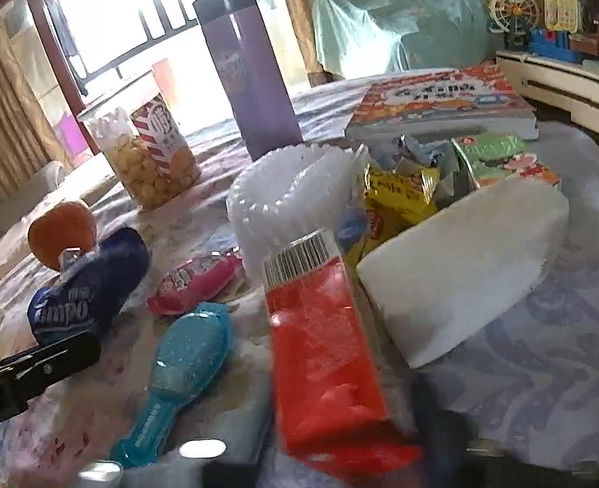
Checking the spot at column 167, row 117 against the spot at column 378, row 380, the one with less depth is the spot at column 378, row 380.
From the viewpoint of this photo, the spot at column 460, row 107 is 27.2 cm away.
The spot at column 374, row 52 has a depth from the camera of 150.1 cm.
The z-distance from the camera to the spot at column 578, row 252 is 14.1 cm.
